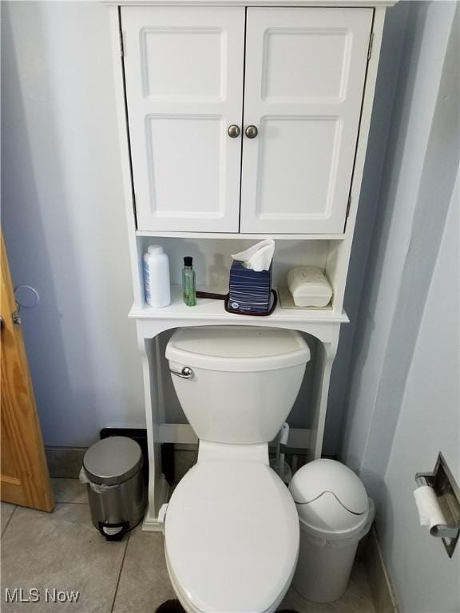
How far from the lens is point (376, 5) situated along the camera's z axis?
917mm

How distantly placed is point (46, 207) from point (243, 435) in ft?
3.23

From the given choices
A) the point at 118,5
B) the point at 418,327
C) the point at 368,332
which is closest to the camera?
the point at 118,5

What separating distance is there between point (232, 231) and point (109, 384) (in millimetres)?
861

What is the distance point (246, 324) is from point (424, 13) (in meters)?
0.89

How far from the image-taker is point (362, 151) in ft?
3.43

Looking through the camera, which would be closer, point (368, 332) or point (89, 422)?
point (368, 332)

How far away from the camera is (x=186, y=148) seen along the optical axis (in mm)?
1062

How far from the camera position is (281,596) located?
1007 mm

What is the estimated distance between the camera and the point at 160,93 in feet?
3.33

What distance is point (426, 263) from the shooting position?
1.07m

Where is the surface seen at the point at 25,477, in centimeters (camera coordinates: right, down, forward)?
(-77, 64, 158)

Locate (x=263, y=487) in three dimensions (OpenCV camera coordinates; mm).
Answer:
(98, 524, 1220)

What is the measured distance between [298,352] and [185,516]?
22.0 inches

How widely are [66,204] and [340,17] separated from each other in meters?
0.94

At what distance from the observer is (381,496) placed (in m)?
1.38

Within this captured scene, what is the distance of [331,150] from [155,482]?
4.15 ft

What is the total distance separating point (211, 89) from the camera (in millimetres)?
1004

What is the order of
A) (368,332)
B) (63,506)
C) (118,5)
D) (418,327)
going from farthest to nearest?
1. (63,506)
2. (368,332)
3. (418,327)
4. (118,5)

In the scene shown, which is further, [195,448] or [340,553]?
[195,448]

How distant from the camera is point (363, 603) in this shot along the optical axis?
1.38 m

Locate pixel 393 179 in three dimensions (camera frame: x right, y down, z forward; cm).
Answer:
(45, -35, 117)

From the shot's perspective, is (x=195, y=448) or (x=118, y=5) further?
(x=195, y=448)
